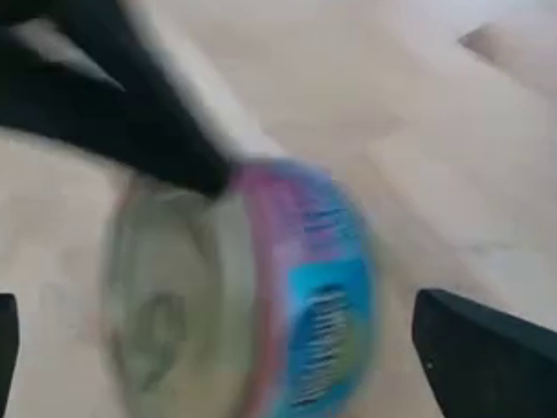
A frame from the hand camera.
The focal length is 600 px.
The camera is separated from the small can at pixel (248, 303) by 130 millimeters.
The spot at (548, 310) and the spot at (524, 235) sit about 28 millimeters from each other.
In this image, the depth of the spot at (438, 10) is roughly 302 millimeters.
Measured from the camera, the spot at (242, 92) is 301 millimeters away.
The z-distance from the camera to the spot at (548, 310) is 196 millimeters.
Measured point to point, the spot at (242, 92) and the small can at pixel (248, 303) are 189 millimeters apart.
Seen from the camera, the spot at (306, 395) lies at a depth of 137 millimeters.
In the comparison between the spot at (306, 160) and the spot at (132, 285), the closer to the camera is the spot at (132, 285).
